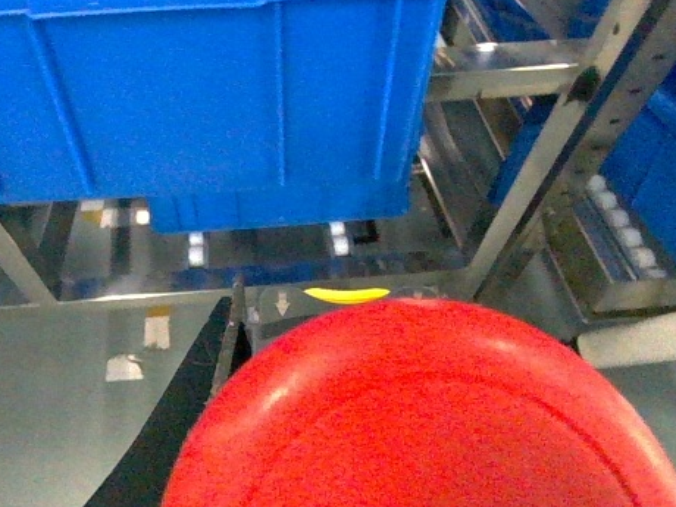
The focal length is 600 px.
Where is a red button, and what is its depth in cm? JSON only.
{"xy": [425, 418], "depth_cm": 5.5}
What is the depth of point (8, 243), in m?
0.73
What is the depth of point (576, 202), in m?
0.84
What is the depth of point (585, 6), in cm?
55.0
